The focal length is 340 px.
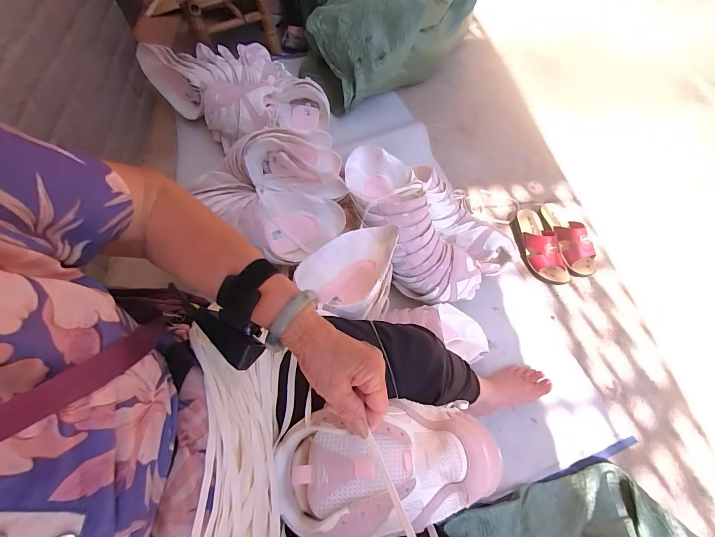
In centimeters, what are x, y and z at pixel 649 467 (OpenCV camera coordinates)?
(59.9, 40.7, 70.6)

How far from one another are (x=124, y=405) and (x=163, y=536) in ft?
0.383

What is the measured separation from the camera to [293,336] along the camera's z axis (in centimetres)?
29.8

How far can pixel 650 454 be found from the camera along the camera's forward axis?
71.6 centimetres

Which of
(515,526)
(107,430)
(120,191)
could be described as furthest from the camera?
(515,526)

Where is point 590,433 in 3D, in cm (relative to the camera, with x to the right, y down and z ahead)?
(49.1, 34.8, 72.7)

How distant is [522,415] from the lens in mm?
737

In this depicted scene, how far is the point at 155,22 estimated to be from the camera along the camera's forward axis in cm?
147.9

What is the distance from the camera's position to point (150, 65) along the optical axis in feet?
3.242

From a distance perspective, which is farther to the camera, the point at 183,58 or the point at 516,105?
the point at 516,105

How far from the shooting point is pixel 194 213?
317 millimetres

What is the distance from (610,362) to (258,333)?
0.835m

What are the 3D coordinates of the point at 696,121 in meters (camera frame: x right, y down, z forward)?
(1.256, -0.544, 1.278)

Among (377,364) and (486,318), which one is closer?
(377,364)

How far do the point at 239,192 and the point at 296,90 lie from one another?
0.476 m

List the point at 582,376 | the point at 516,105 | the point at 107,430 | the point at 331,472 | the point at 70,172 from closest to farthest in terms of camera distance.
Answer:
the point at 107,430, the point at 70,172, the point at 331,472, the point at 582,376, the point at 516,105

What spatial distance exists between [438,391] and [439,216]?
0.491 metres

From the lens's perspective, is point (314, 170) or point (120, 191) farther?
point (314, 170)

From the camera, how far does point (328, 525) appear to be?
12.16 inches

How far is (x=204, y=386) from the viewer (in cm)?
33.3

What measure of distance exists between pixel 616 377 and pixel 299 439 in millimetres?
773

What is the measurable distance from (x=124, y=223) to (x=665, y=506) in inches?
39.77

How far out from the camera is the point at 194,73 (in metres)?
1.024
